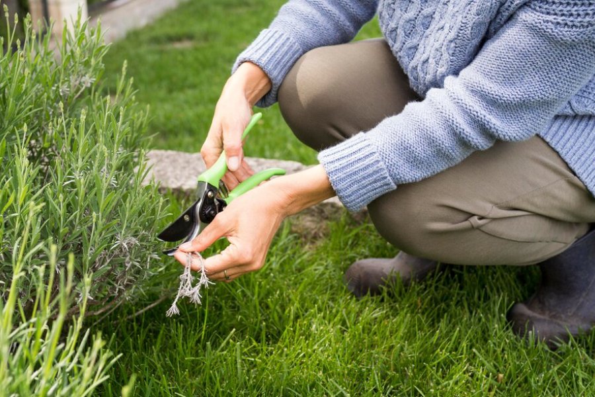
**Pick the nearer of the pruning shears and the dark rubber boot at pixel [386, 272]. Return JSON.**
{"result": "pruning shears"}

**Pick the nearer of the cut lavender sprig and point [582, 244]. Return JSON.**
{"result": "cut lavender sprig"}

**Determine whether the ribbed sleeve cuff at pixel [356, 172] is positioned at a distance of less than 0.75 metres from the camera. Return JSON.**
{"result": false}

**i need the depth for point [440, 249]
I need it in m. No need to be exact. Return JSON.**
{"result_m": 1.3}

